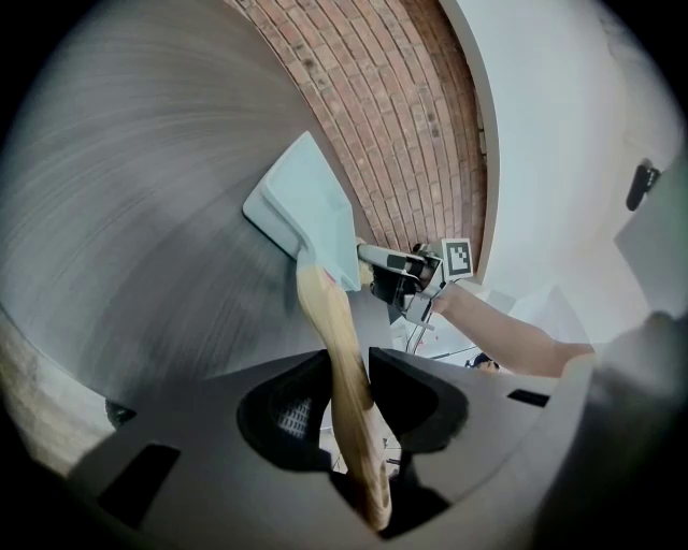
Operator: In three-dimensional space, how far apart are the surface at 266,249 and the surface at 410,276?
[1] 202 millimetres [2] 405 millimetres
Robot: [1]
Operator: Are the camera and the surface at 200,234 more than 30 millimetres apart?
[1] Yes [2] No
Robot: [1]
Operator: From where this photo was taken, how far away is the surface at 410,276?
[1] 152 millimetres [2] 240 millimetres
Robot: [2]
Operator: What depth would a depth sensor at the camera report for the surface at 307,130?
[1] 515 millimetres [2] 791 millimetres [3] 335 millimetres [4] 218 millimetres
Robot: [3]
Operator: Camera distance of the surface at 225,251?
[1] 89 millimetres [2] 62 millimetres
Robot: [1]
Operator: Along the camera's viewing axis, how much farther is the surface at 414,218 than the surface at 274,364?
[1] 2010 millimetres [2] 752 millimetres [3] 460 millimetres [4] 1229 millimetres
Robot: [2]
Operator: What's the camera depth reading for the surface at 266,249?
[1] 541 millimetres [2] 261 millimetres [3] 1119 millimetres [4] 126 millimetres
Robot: [4]
